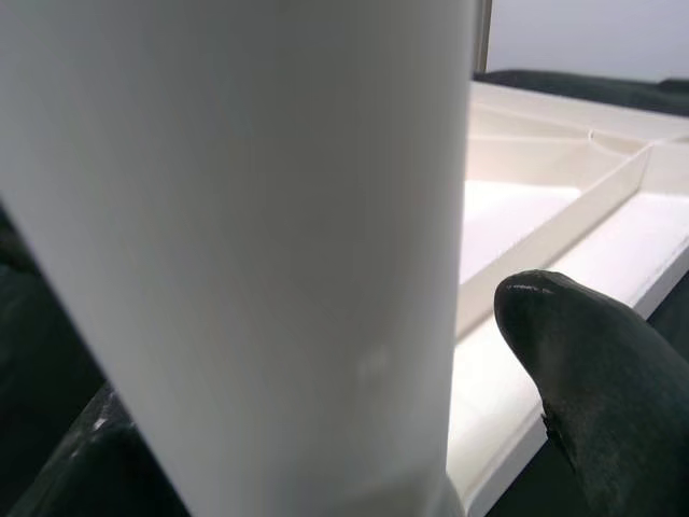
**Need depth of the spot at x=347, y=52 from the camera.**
Close to 4.2 cm.

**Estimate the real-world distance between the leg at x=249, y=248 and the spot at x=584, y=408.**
Looks like 5.8 cm.

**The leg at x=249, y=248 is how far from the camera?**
I'd say 4.9 cm.

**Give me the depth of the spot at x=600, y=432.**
The spot at x=600, y=432 sits about 6.4 cm away.

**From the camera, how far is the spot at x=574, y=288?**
Maybe 7.6 cm.

